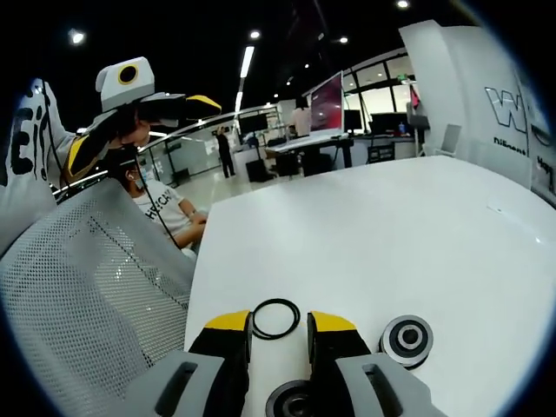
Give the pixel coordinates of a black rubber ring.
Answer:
(276,319)

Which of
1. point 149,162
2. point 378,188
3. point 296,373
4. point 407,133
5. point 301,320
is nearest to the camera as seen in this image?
point 296,373

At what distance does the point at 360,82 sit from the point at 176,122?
14.776ft

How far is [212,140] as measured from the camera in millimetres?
4315

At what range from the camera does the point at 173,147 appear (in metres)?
4.125

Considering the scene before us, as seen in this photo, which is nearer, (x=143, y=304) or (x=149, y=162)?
(x=143, y=304)

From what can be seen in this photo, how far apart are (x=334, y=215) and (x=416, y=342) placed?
0.796 feet

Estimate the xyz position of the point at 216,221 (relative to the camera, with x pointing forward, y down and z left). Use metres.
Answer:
(0.381, 0.000, 0.135)

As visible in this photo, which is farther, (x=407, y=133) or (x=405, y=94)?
(x=405, y=94)

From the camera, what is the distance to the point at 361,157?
1808 millimetres

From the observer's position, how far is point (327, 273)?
0.190 meters

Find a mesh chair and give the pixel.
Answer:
(88, 287)

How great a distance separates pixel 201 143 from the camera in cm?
427.2

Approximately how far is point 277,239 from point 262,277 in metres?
0.079

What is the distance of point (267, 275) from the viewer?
0.204 meters

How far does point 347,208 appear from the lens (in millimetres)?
317

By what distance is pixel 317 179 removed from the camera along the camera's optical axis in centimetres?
52.6

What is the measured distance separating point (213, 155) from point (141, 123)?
15.823 ft

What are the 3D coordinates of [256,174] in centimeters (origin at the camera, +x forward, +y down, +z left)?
(370.2, -98.3, 47.2)
